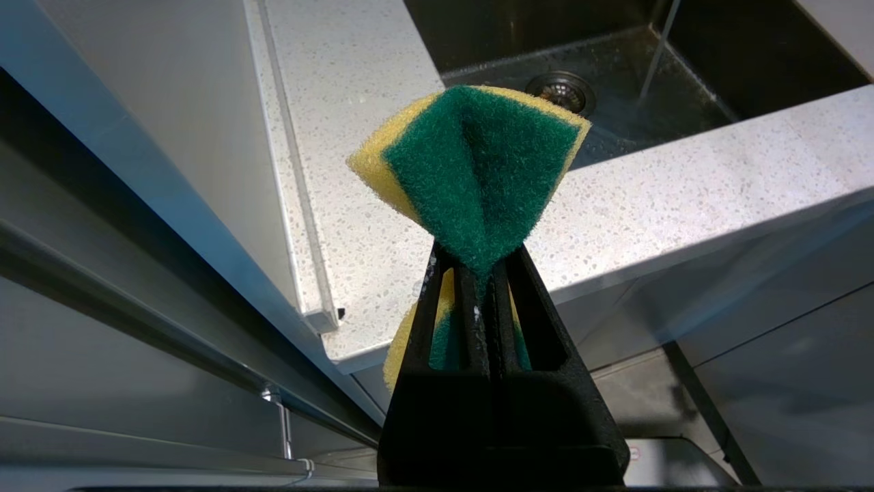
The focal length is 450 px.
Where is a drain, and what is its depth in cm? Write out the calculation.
Position in the image: (560, 86)
Edge pixels: (535, 77), (594, 102)
Apparent size = √((594 - 535)² + (102 - 77)²) = 64 px
Real size ≈ 11.0 cm
Depth = focal length · real size / apparent size = 450 · 11.0 / 64 = 77.3 cm
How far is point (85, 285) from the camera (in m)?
0.164
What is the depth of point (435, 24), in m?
0.688
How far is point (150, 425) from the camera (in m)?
0.187
